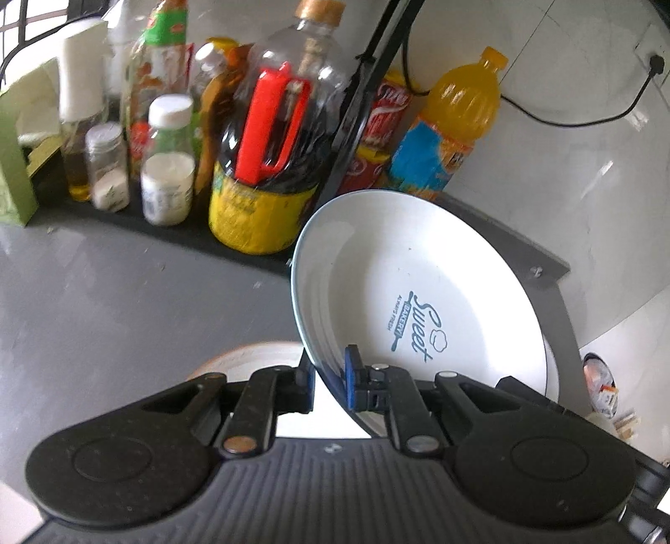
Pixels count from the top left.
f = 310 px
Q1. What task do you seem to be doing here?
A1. I seem to be picking up or moving a piece of white dishware with my gripper.

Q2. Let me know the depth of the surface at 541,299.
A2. approximately 52.5 cm

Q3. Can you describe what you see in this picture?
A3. A black gripper is at the rim of a white dish with blue 'Sweet' lettering, above a grey surface with another pale dish below and bottles, jars and cans on a black rack behind.

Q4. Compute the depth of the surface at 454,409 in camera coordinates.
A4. approximately 7.6 cm

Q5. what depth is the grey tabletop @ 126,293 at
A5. approximately 25.6 cm

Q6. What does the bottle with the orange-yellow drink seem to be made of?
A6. Clear plastic

